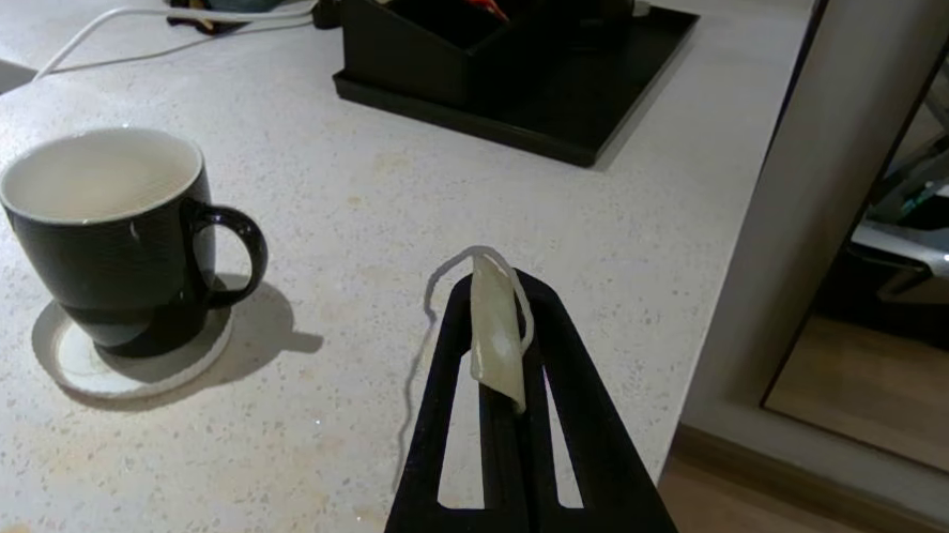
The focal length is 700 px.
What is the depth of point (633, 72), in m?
0.646
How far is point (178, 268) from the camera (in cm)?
33.4
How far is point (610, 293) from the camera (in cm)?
42.2
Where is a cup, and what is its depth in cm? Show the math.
Pixel: (106, 189)
Endpoints: (61, 138), (203, 325)
Size in pixels = sqrt((203 - 61)^2 + (325 - 138)^2) = 235 px
Real size ≈ 11.3 cm
Distance = focal length * real size / size in pixels = 700 * 11.3 / 235 = 33.7 cm
